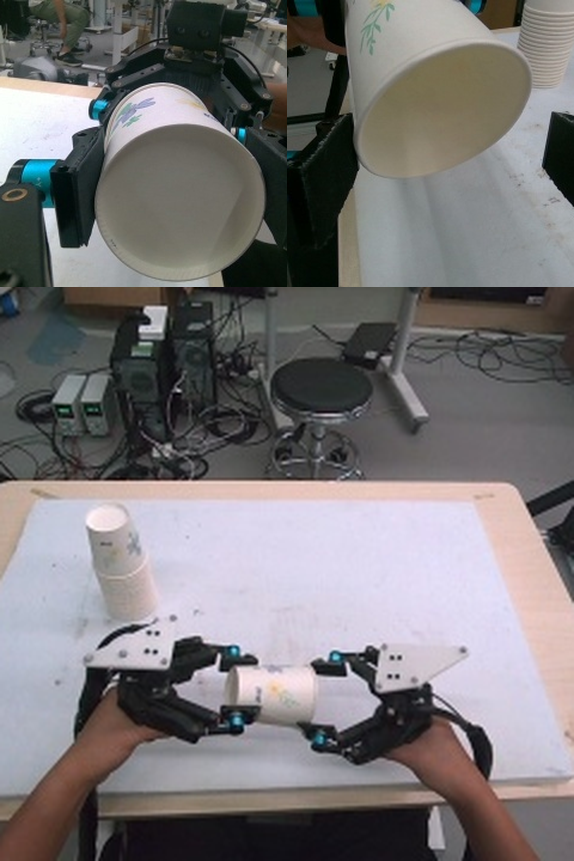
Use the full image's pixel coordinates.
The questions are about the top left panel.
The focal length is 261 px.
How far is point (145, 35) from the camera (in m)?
3.160
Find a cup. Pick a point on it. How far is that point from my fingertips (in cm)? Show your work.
Where the fingertips would meet: pixel (172, 160), depth ≈ 11.4 cm
Cup: pixel (178, 202), depth ≈ 8.3 cm
Ahead = object depth - fingertip depth = 8.3 - 11.4 = -3.1 cm
Right of the fingertips ≈ -0.1 cm
Down from the fingertips ≈ 1.2 cm
Straight-line distance = sqrt(ahead^2 + right^2 + down^2) = sqrt((-3.1)^2 + (-0.1)^2 + 1.2^2) = 3.3 cm
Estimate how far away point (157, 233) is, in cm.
8.5
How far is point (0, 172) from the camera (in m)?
0.303
